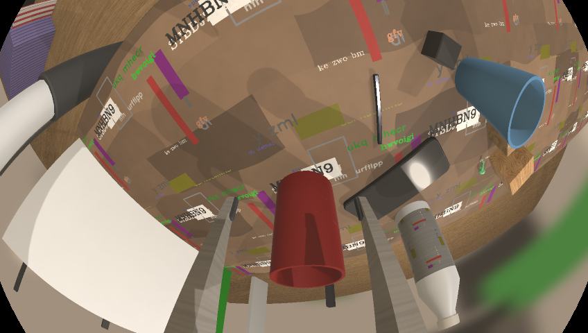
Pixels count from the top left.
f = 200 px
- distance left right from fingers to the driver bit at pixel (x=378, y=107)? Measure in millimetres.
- 76 millimetres right
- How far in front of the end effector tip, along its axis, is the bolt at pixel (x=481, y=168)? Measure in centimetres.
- 8.3 centimetres
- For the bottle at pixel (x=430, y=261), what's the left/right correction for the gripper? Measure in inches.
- 6.7 inches right
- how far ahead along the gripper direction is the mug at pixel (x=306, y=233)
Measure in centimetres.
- 0.9 centimetres
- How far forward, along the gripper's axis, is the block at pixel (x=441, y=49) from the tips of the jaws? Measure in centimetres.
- 6.5 centimetres
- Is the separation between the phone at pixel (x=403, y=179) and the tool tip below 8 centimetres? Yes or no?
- No
